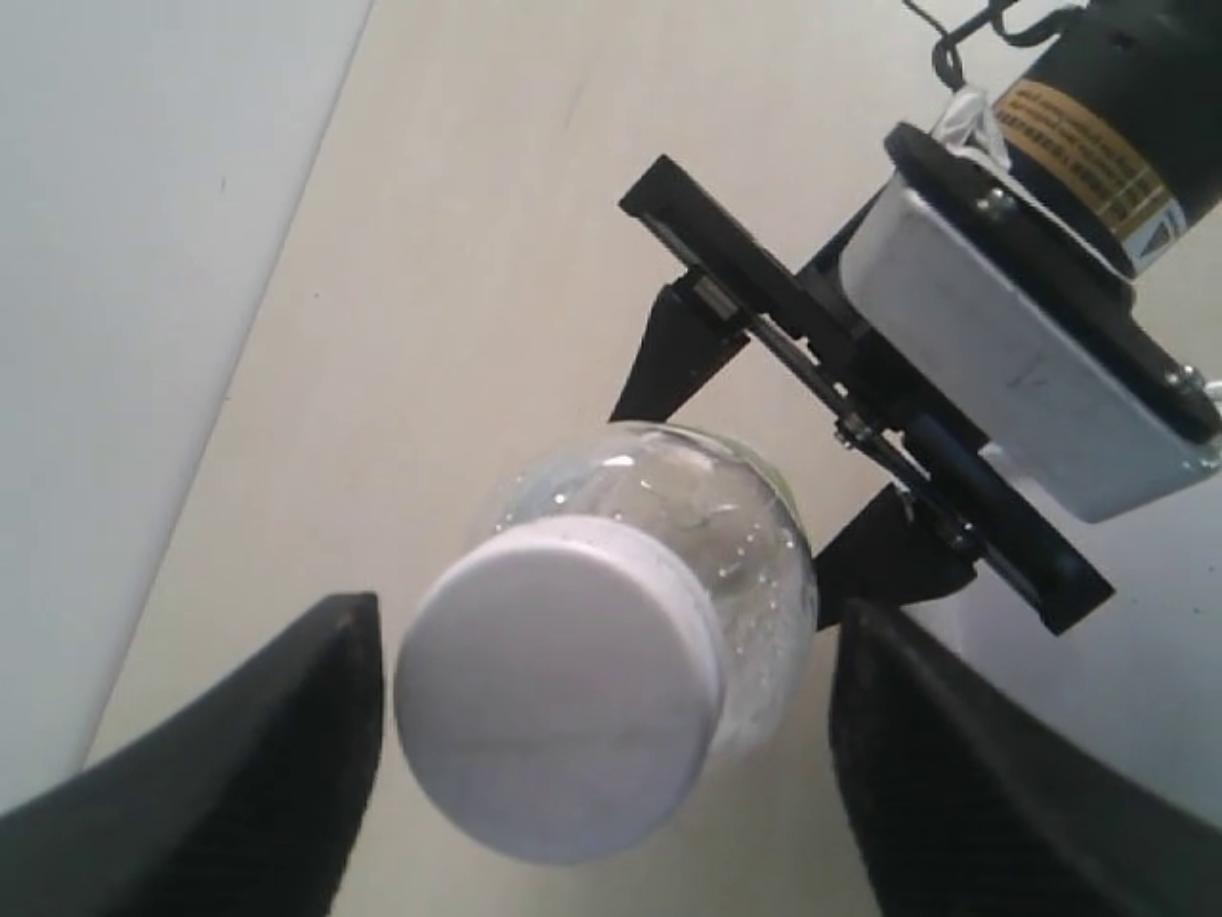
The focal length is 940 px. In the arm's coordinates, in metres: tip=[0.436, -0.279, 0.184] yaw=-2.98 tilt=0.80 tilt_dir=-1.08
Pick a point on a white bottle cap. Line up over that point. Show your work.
White bottle cap: at (562, 682)
Spot straight below the gripper: (619, 667)
Offset right in the picture ≈ -0.001 m
Offset up in the picture ≈ -0.004 m
Picture right, in the arm's axes = (cos(yaw), sin(yaw)) = (cos(-2.98), sin(-2.98)) = (-0.987, -0.161)
Picture up, in the arm's axes = (-sin(yaw), cos(yaw)) = (0.161, -0.987)
Move = offset right × picture right + offset up × picture up = -0.001 × (-0.987, -0.161) + (-0.004) × (0.161, -0.987) = (0.000, 0.004) m
New position = tip + move = (0.436, -0.279) + (0.000, 0.004) = (0.436, -0.275) m
Distance to move = √(0.000² + 0.004²) = 0.004 m
Lined up already (within 0.02 m)? 0.004 < 0.02, so yes
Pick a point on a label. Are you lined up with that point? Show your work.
Label: at (1062, 134)
Spot straight below the gripper: (619, 667)
Offset right in the picture ≈ 0.079 m
Offset up in the picture ≈ 0.125 m
Picture right, in the arm's axes = (cos(yaw), sin(yaw)) = (cos(-2.98), sin(-2.98)) = (-0.987, -0.161)
Picture up, in the arm's axes = (-sin(yaw), cos(yaw)) = (0.161, -0.987)
Move = offset right × picture right + offset up × picture up = 0.079 × (-0.987, -0.161) + 0.125 × (0.161, -0.987) = (-0.058, -0.136) m
New position = tip + move = (0.436, -0.279) + (-0.058, -0.136) = (0.378, -0.415) m
Distance to move = √((-0.058)² + (-0.136)²) = 0.148 m
Lined up (within 0.02 m)? 0.148 ≥ 0.02, so no
